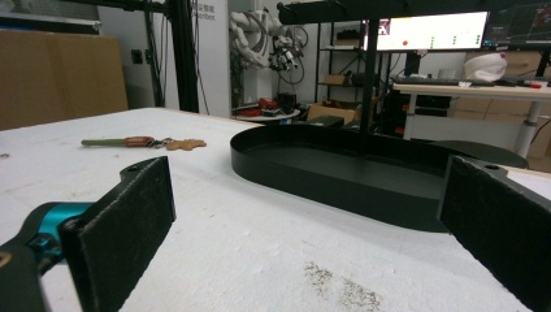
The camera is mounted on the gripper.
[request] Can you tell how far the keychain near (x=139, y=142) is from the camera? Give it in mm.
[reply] It's about 420 mm away.
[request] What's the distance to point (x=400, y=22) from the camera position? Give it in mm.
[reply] It's roughly 1507 mm from the lens.
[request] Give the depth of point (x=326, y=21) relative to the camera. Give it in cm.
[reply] Approximately 33.8 cm.
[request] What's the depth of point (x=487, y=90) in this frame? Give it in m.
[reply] 1.147 m.
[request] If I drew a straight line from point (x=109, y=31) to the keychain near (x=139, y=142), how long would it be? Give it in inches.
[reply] 94.3 in
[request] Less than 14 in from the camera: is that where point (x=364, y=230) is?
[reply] yep
